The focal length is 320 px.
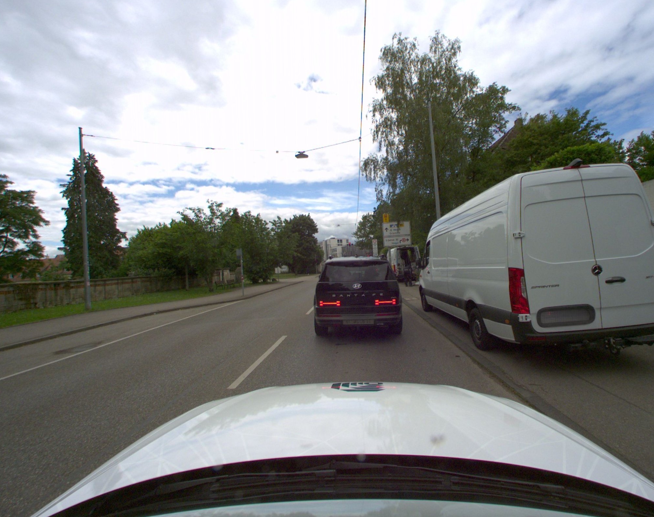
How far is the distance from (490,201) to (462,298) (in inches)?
76.6

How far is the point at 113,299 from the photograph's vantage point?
20.8 m

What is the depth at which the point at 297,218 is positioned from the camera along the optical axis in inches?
2414

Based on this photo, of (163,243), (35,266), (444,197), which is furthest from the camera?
(35,266)

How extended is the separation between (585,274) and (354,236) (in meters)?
59.6

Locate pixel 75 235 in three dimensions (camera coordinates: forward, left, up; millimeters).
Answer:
(46273, 33913, 3125)

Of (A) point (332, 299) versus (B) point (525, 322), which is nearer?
(B) point (525, 322)

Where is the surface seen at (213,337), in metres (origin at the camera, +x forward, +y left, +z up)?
(7.49, 2.56, -1.79)

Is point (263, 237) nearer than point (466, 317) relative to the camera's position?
No

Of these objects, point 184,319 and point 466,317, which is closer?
point 466,317

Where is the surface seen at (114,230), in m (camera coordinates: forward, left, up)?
(50.56, 31.58, 4.12)

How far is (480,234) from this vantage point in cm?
480

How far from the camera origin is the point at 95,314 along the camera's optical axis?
1391 centimetres

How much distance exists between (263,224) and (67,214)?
31.0 m

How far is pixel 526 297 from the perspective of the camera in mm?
3773

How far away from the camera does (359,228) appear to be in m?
62.5

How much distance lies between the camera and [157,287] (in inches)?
1059

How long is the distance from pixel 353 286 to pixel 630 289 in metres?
4.03

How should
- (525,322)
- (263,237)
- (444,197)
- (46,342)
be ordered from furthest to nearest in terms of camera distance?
(263,237) > (444,197) > (46,342) > (525,322)

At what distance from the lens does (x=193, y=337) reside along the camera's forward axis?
303 inches

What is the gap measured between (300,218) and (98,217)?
30454 mm

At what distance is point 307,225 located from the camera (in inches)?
2354

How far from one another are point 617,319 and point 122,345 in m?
9.48
